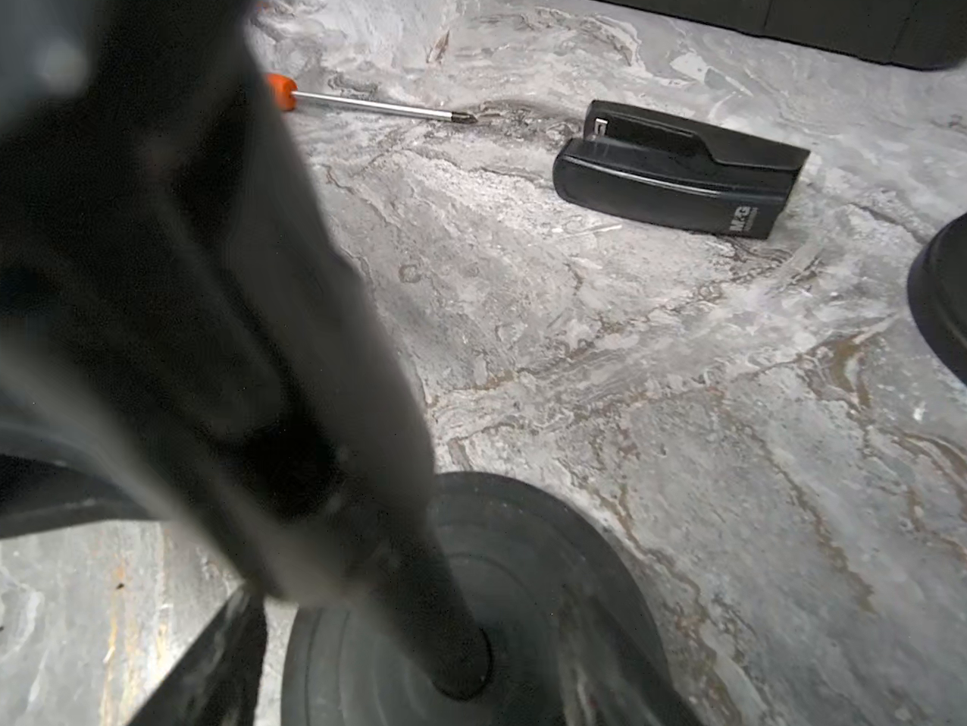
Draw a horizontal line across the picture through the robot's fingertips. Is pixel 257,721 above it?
no
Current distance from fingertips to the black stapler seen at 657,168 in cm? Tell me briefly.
approx 21.7 cm
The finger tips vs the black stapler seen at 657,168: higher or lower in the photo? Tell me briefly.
The finger tips are lower in the photo.
